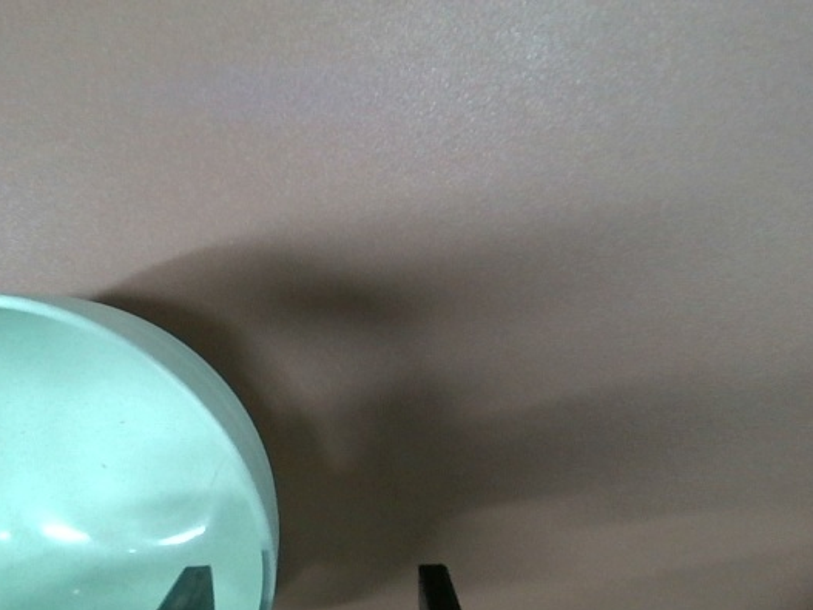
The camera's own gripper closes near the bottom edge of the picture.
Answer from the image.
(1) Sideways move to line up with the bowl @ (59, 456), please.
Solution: left 3.8 inches
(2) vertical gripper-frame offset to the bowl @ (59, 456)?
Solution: up 0.9 inches
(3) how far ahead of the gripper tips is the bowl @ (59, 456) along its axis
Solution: 2.2 inches
